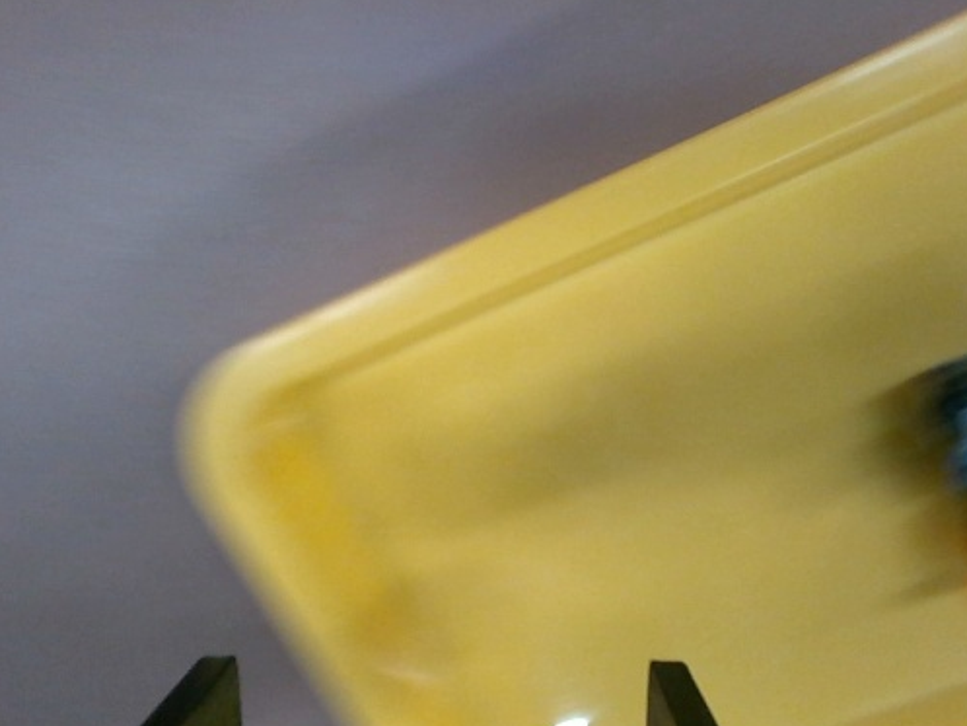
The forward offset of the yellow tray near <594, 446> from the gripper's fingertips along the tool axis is 8.3 centimetres.
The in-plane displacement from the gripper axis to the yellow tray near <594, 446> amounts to 4.2 centimetres right and 3.9 centimetres up.
